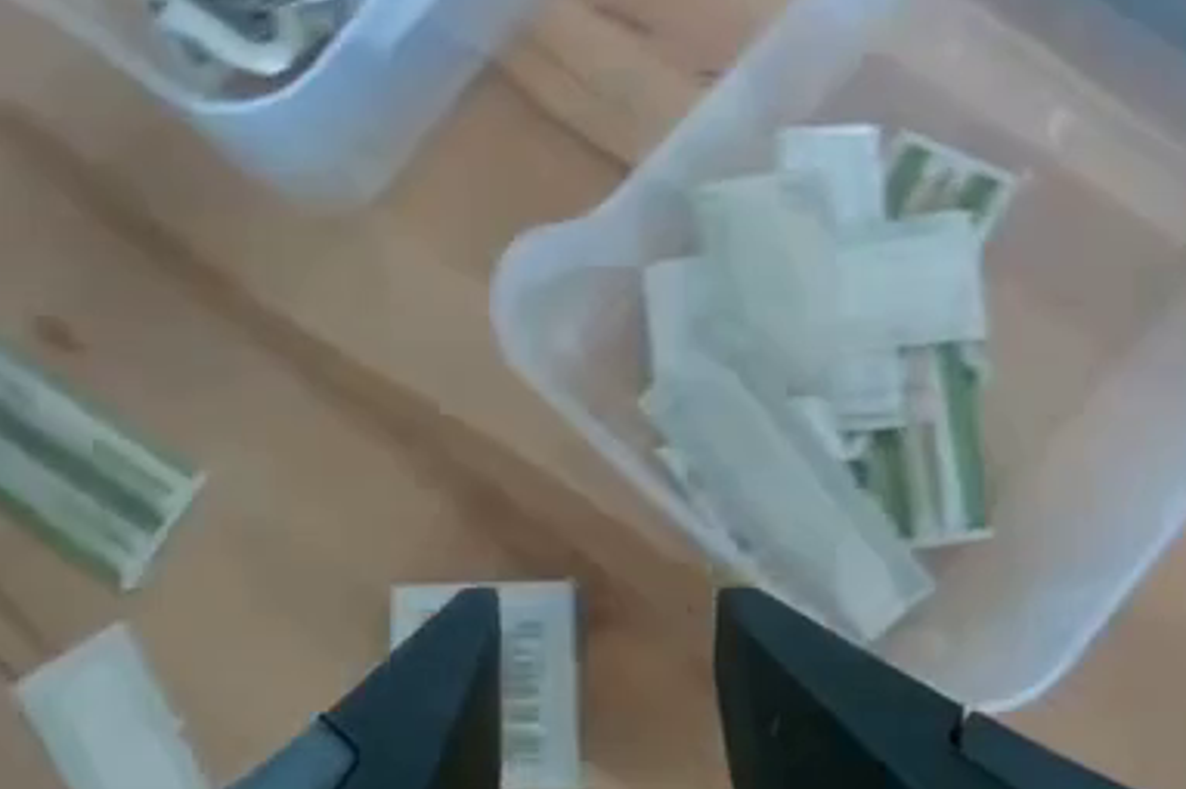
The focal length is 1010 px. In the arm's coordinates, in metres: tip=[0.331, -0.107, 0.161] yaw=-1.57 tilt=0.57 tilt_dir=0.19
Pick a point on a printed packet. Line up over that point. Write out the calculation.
Printed packet: at (531, 679)
Going straight down, the gripper lands at: (649, 659)
Offset right in the picture: about -0.032 m
Offset up in the picture: about -0.005 m
Picture right, in the arm's axes = (cos(yaw), sin(yaw)) = (cos(-1.57), sin(-1.57)) = (0.001, -1.000)
Picture up, in the arm's axes = (-sin(yaw), cos(yaw)) = (1.000, 0.001)
Move = offset right * picture right + offset up * picture up = -0.032 * (0.001, -1.000) + (-0.005) * (1.000, 0.001) = (-0.005, 0.032) m
Target = tip + move = (0.331, -0.107) + (-0.005, 0.032) = (0.326, -0.075) m
Length of the move = sqrt((-0.005)^2 + 0.032^2) = 0.032 m
Lined up to begin with (within 0.02 m)? 0.032 >= 0.02, so no
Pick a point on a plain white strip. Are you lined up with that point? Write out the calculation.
Plain white strip: at (113, 728)
Going straight down, the gripper lands at: (649, 659)
Offset right in the picture: about -0.150 m
Offset up in the picture: about -0.019 m
Picture right, in the arm's axes = (cos(yaw), sin(yaw)) = (cos(-1.57), sin(-1.57)) = (0.001, -1.000)
Picture up, in the arm's axes = (-sin(yaw), cos(yaw)) = (1.000, 0.001)
Move = offset right * picture right + offset up * picture up = -0.150 * (0.001, -1.000) + (-0.019) * (1.000, 0.001) = (-0.019, 0.150) m
Target = tip + move = (0.331, -0.107) + (-0.019, 0.150) = (0.312, 0.043) m
Length of the move = sqrt((-0.019)^2 + 0.150^2) = 0.151 m
Lined up (within 0.02 m)? 0.151 >= 0.02, so no
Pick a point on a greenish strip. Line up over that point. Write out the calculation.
Greenish strip: at (51, 456)
Going straight down, the gripper lands at: (649, 659)
Offset right in the picture: about -0.174 m
Offset up in the picture: about 0.060 m
Picture right, in the arm's axes = (cos(yaw), sin(yaw)) = (cos(-1.57), sin(-1.57)) = (0.001, -1.000)
Picture up, in the arm's axes = (-sin(yaw), cos(yaw)) = (1.000, 0.001)
Move = offset right * picture right + offset up * picture up = -0.174 * (0.001, -1.000) + 0.060 * (1.000, 0.001) = (0.060, 0.174) m
Target = tip + move = (0.331, -0.107) + (0.060, 0.174) = (0.391, 0.067) m
Length of the move = sqrt(0.060^2 + 0.174^2) = 0.184 m
Lined up to begin with (within 0.02 m)? 0.184 >= 0.02, so no
